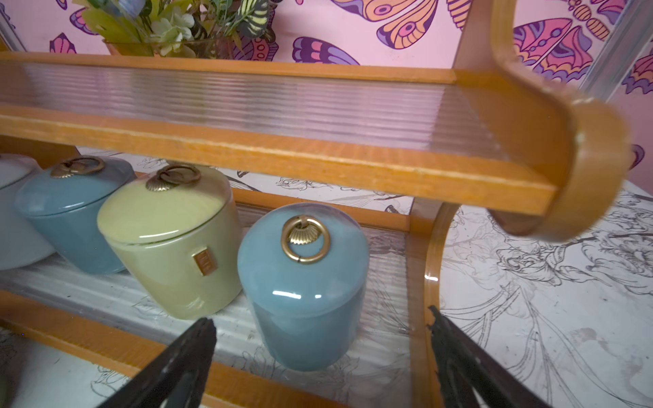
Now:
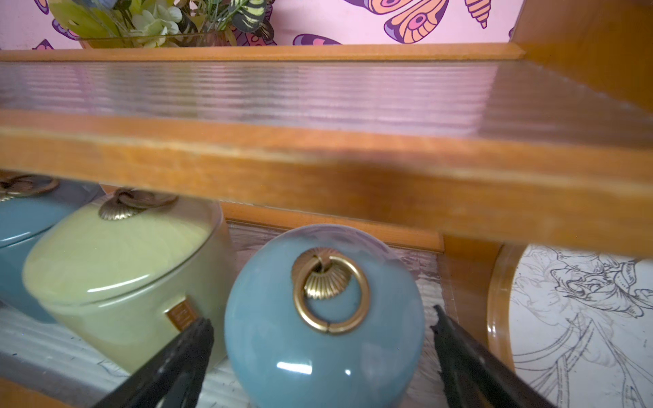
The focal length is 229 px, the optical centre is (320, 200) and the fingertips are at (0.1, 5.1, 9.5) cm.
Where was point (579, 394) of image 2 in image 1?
[496, 336]
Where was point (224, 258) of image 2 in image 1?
[233, 228]
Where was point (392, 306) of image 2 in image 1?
[346, 253]
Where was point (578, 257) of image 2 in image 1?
[522, 241]
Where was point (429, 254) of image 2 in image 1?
[398, 234]
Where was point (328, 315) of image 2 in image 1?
[302, 253]
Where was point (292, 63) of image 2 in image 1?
[289, 78]
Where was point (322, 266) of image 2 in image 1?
[302, 225]
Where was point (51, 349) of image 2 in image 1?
[93, 295]
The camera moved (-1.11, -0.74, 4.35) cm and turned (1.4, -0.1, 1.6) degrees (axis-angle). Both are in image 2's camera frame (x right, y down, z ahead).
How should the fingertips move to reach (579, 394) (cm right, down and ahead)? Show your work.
Match in image 1: (496, 336)
Lens distortion: small
Corrected for the turn = (496, 336) rotated by (-1.4, 0.1, -1.6) degrees = (503, 339)
Shift in x = 503 − 579 = -76 px
Pixels from centre = 503 − 320 = 183 px
Depth = (focal length × move right − pixels from centre × move ahead) ÷ shift = (229 × (-1.11) − 183 × 4.35) ÷ (-76) = (-254.19 − 796.05) ÷ (-76) = -1050.24 ÷ (-76) = 13.8 cm
Right of the camera ≈ 15.6 cm
Down from the camera ≈ 10.9 cm
From the fingertips = (right, down, depth) − fingertips = (15.6, 10.9, 13.8) − (0.1, 5.1, 9.5) = (15.5, 5.8, 4.3) cm
Between the fingers? no
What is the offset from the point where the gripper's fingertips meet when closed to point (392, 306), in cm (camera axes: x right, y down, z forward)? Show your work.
Match in image 1: (346, 253)
Lens distortion: small
Corrected for the turn = (346, 253) rotated by (-1.4, 0.1, -1.6) degrees = (348, 258)
Shift in y = 258 − 306 = -48 px
Pixels from centre = 258 − 200 = 58 px
Depth = (focal length × move down − pixels from centre × move ahead) ÷ shift = (229 × (-0.74) − 58 × 4.35) ÷ (-48) = (-169.46 − 252.3) ÷ (-48) = -421.76 ÷ (-48) = 8.8 cm
Right of the camera ≈ 2.8 cm
Down from the camera ≈ 3.8 cm
From the fingertips = (right, down, depth) − fingertips = (2.8, 3.8, 8.8) − (0.1, 5.1, 9.5) = (2.7, -1.3, -0.7) cm
Between the fingers? maybe
